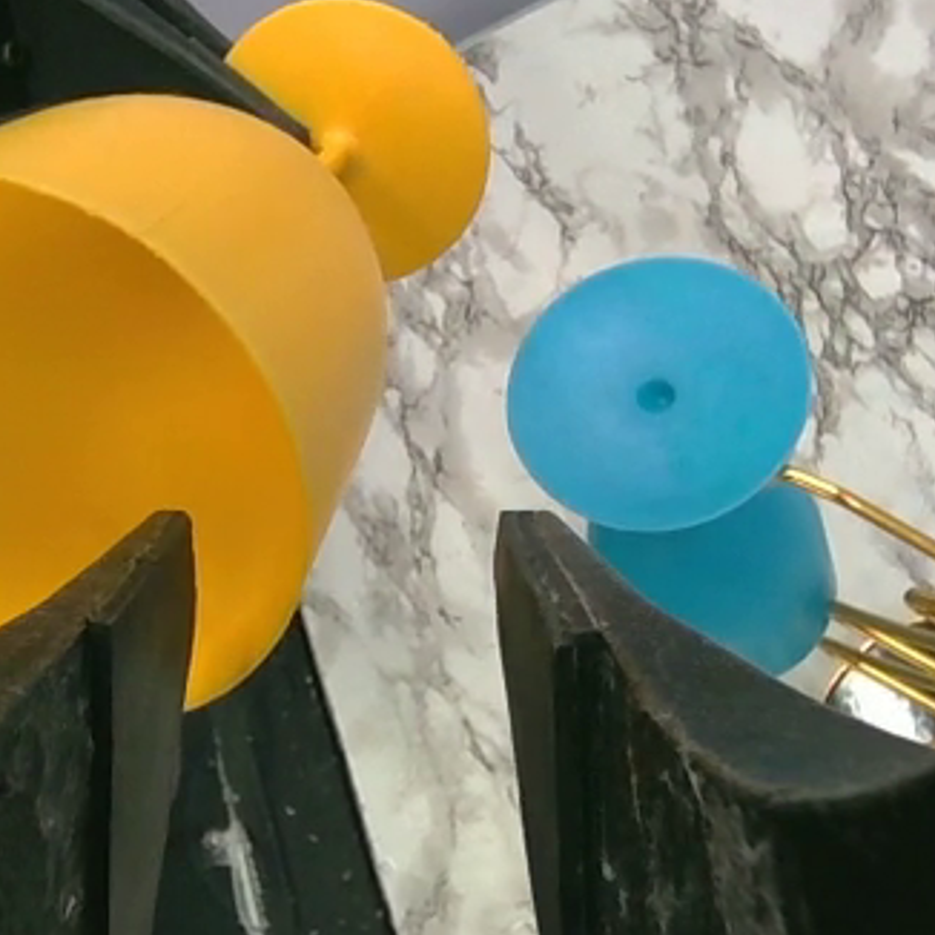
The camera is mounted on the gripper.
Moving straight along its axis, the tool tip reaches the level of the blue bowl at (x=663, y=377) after 4.0 inches.
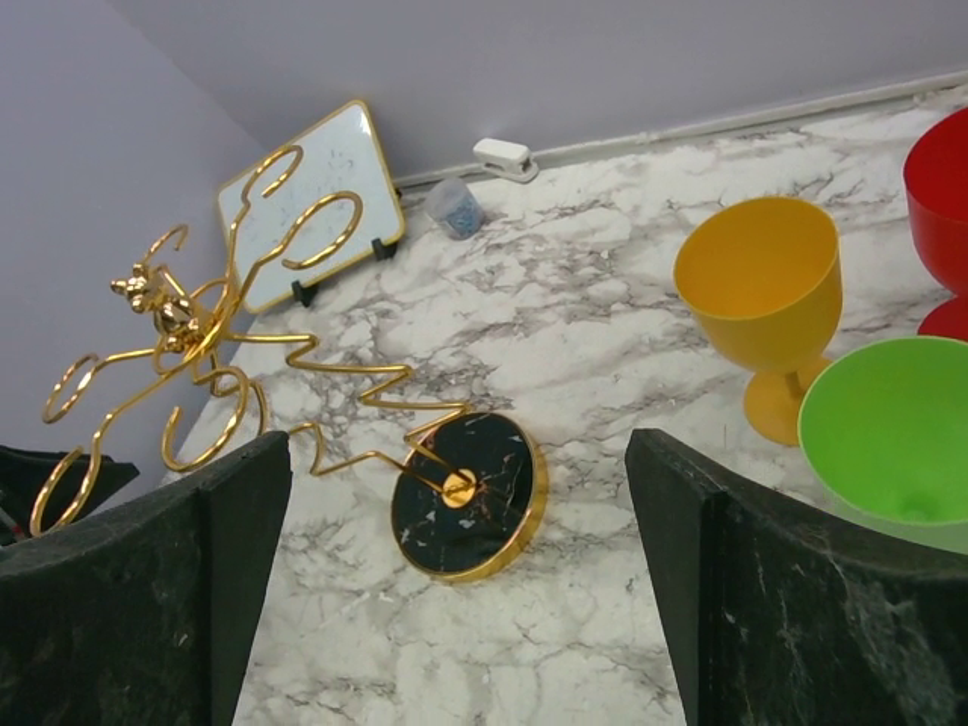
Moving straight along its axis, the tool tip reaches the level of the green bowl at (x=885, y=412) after 3.1 inches.
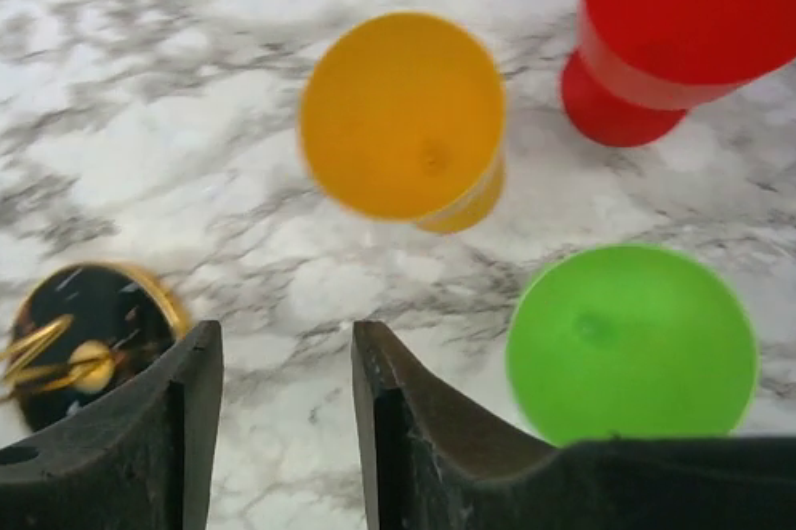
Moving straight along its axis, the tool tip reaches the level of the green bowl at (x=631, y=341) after 2.8 inches.
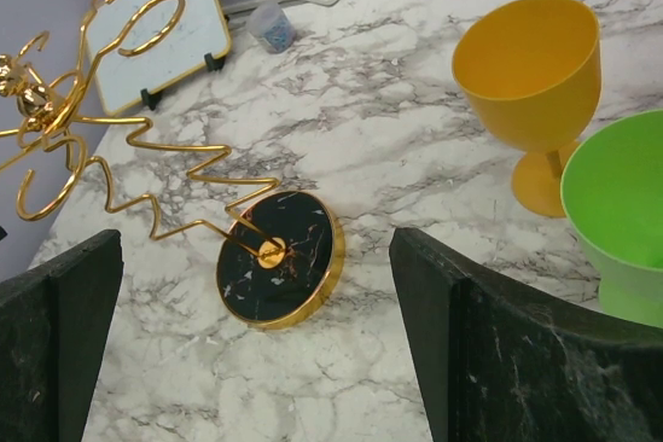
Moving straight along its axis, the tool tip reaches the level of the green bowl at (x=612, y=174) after 3.1 inches.
